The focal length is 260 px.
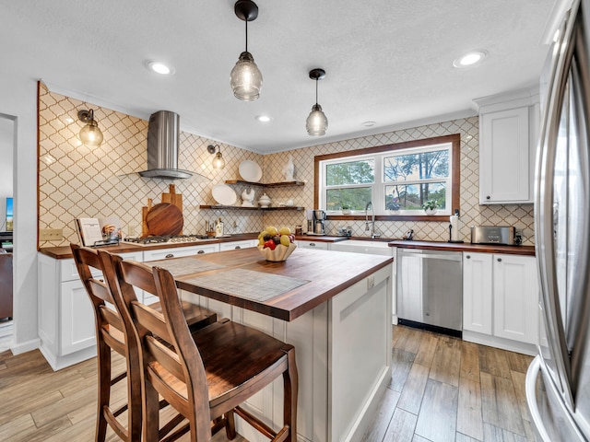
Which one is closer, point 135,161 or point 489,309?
point 489,309

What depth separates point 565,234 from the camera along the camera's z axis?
22.3 inches

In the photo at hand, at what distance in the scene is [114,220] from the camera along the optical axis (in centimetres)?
272

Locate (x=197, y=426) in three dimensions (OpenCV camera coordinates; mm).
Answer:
(-279, 591, 752)

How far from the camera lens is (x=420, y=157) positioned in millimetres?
3418

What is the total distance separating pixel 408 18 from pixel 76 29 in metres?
2.08

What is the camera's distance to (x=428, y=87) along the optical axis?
2.43m

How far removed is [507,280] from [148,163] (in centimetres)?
388

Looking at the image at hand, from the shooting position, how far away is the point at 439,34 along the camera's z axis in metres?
1.70

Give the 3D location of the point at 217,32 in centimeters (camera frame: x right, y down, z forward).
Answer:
(-50, -121, 169)

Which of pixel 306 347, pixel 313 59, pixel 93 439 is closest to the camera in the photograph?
pixel 306 347

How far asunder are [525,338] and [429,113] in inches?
95.4

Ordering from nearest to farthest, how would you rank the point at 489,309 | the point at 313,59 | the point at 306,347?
the point at 306,347 < the point at 313,59 < the point at 489,309

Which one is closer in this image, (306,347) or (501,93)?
(306,347)

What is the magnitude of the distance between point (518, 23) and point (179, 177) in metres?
3.33

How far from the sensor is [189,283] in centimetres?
114

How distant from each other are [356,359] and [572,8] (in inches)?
58.0

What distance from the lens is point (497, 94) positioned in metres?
2.52

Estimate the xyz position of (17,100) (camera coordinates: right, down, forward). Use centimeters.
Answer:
(-238, -103, 225)

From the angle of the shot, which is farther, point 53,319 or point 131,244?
point 131,244

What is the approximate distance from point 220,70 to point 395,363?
2.80 metres

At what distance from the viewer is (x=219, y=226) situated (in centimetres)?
368

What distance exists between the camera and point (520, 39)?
1734mm
